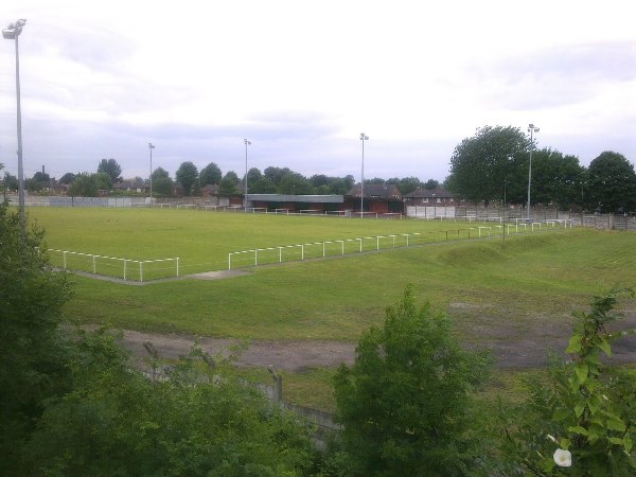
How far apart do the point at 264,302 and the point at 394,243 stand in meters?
19.3

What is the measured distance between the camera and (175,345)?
15.6m

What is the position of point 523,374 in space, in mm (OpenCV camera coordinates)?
(4488, 2980, 13195)

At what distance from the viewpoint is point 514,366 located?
553 inches

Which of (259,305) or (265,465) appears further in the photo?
(259,305)

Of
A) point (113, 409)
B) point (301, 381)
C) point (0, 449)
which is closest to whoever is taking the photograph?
point (113, 409)

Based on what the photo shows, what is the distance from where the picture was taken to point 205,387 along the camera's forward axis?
670 cm

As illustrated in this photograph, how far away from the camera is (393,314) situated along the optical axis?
6.71 meters

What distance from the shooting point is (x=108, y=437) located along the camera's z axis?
617 centimetres

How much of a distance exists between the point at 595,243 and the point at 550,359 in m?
48.0

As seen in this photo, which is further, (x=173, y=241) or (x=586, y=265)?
(x=173, y=241)

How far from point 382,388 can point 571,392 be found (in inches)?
118

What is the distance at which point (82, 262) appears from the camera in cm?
2923

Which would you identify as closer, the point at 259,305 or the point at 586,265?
the point at 259,305

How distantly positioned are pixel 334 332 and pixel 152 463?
38.3ft

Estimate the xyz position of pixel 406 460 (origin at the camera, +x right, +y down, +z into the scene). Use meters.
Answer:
(0.88, 2.20, 5.97)

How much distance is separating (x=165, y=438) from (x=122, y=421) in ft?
2.00

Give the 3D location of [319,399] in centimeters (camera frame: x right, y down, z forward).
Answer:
(3, 314, 1178)

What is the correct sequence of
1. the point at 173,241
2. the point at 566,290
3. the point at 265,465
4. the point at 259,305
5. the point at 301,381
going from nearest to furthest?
the point at 265,465, the point at 301,381, the point at 259,305, the point at 566,290, the point at 173,241

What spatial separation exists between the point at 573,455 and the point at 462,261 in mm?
31547

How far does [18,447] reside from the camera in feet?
23.7

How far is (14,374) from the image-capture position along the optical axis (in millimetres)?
7996

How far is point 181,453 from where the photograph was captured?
591 cm
